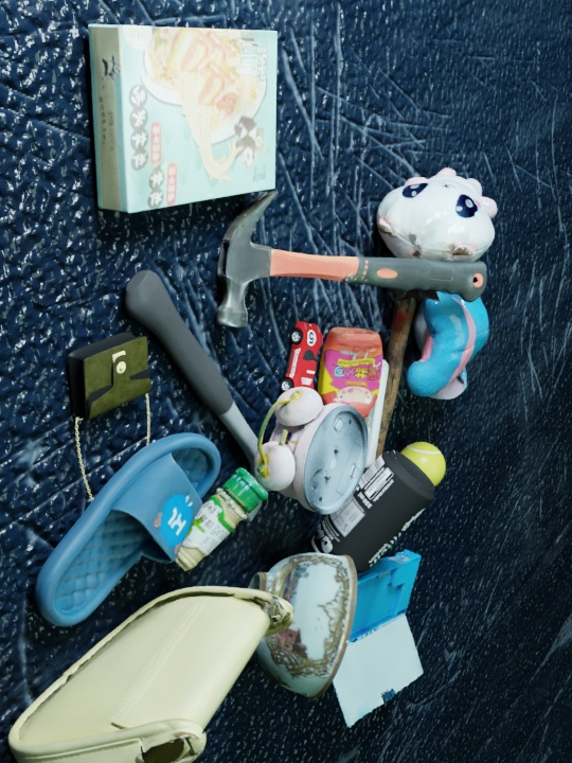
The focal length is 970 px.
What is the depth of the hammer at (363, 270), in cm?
101.6
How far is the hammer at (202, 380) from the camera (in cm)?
94.4
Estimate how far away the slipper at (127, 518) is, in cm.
85.7
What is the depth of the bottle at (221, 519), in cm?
95.1
